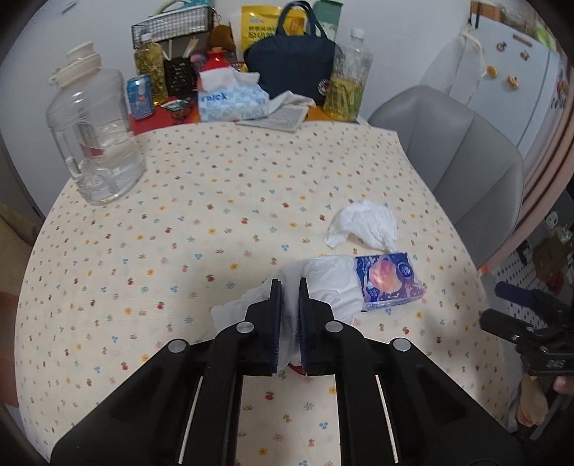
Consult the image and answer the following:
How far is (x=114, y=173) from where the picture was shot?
0.732ft

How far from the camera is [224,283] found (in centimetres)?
19.3

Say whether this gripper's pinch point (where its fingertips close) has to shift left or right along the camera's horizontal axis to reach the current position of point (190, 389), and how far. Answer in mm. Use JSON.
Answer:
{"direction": "left", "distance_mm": 32}

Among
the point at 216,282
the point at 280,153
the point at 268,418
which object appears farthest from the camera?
the point at 280,153

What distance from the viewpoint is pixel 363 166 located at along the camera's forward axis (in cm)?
33.9

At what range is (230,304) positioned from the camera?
0.14m

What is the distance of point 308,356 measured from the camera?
0.07 meters

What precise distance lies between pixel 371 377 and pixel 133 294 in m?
0.21

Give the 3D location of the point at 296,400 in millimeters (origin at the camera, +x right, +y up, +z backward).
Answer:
(8, -135, -135)

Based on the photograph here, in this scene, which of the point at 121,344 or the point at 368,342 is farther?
the point at 121,344

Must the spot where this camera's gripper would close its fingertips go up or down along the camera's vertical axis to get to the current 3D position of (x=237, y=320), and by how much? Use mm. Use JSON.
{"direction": "down", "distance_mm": 21}

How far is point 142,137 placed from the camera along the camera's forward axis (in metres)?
0.34

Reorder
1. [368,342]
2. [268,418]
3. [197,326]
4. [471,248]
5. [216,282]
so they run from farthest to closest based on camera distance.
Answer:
[471,248]
[216,282]
[197,326]
[268,418]
[368,342]

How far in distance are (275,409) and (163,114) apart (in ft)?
1.98

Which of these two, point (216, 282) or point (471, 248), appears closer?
point (216, 282)

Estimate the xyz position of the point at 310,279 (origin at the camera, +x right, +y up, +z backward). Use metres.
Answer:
(0.014, -0.030, -0.127)

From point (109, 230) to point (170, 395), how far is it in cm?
25.8

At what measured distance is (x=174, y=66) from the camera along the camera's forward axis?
0.46 metres

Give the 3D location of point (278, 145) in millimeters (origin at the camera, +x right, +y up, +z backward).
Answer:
(-14, 138, -345)

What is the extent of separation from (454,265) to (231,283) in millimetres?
278

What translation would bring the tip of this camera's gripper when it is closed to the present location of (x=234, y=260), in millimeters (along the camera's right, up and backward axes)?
(-51, 5, -80)

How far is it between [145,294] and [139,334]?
1.63 inches

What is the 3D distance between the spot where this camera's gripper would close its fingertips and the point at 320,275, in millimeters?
22

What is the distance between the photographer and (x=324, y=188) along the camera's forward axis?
29.0cm

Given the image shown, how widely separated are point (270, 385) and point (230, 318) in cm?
7.2

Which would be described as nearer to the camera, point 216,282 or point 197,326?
point 197,326

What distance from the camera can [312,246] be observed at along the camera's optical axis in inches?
8.96
